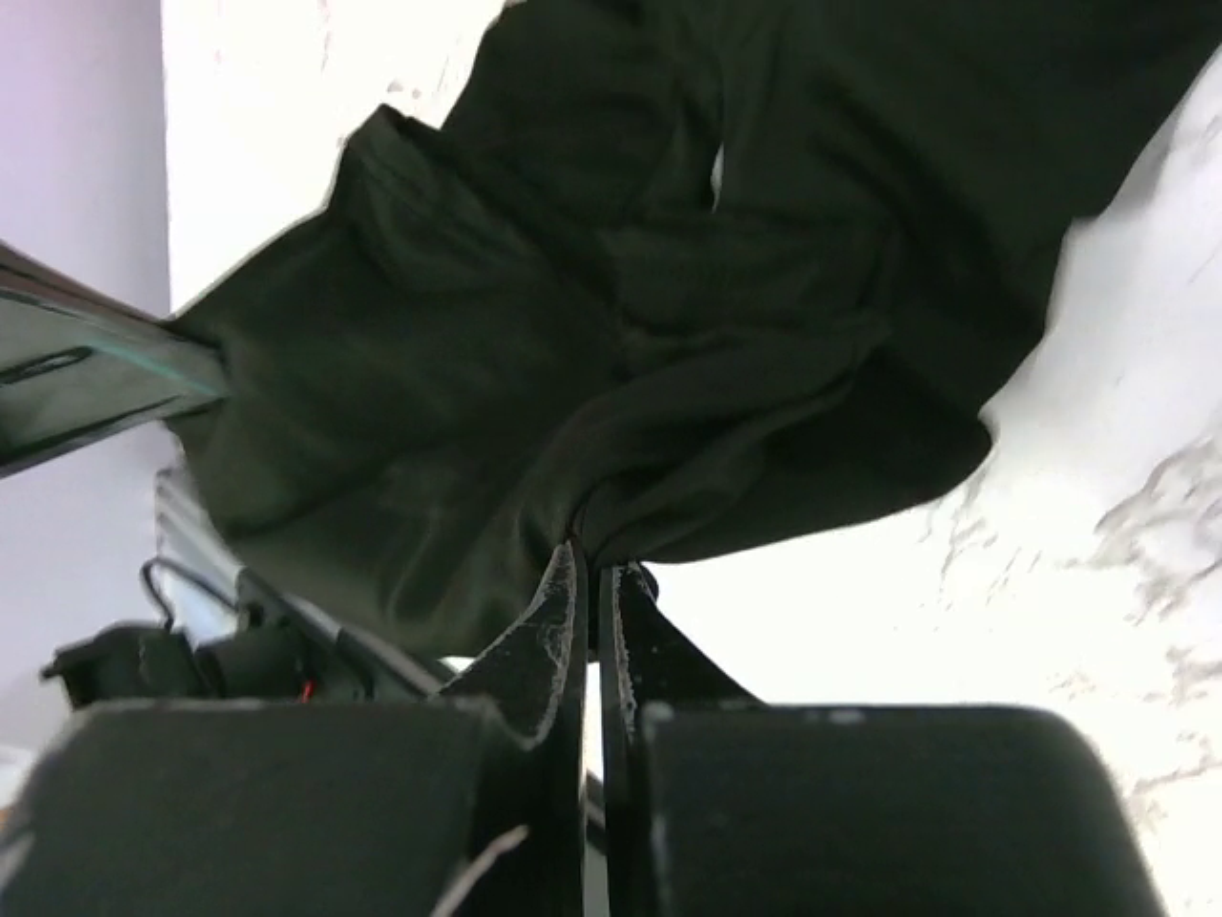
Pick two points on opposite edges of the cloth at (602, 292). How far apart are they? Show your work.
Real size ≈ 29.2 cm
Edge pixels: (180, 435), (1182, 97)
Size in the image = √((1182 − 180)² + (435 − 97)²) = 1057 px
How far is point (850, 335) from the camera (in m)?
0.202
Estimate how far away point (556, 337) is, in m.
0.250
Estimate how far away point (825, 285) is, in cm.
21.6
